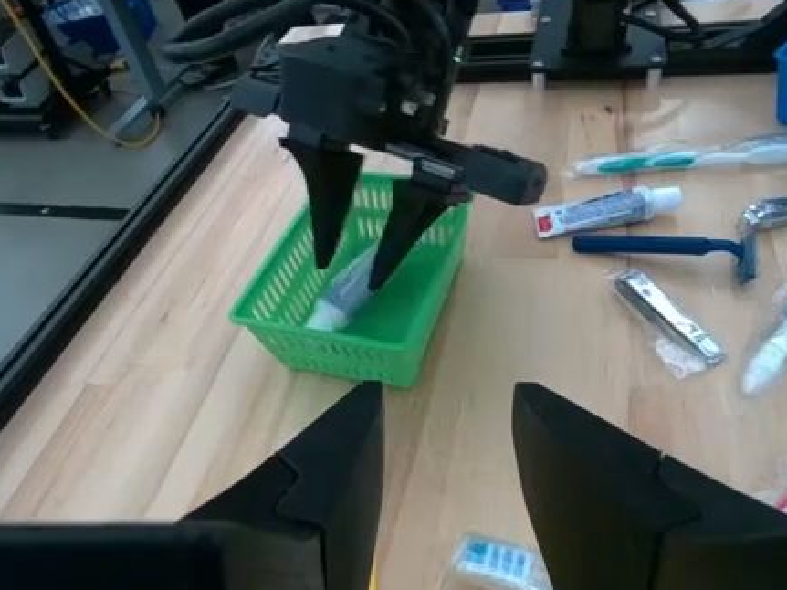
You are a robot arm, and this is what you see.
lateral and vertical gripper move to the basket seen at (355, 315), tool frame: Left by 4 centimetres and down by 8 centimetres
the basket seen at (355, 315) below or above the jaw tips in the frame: Above
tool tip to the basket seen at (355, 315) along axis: 28 centimetres
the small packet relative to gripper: Right by 4 centimetres, down by 14 centimetres and forward by 11 centimetres
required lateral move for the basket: Left
